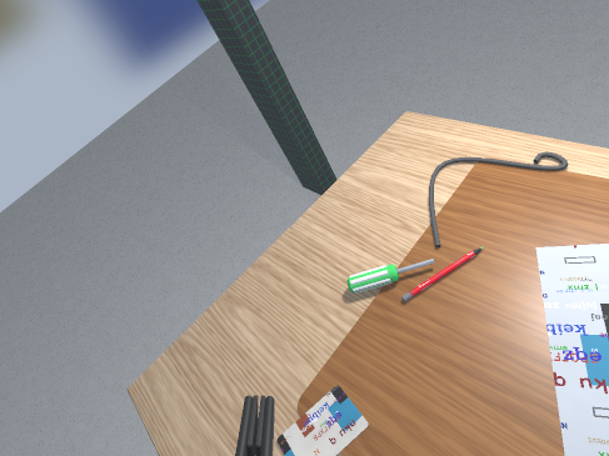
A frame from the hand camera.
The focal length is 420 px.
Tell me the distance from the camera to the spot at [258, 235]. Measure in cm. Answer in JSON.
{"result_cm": 211}
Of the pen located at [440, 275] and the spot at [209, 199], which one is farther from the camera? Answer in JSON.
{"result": "spot at [209, 199]"}
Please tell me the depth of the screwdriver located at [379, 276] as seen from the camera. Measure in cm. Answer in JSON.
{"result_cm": 51}
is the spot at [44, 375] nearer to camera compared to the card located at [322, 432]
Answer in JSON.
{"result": false}
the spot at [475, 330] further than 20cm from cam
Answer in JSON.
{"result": true}
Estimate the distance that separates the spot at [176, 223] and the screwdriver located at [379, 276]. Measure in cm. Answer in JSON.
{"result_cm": 216}
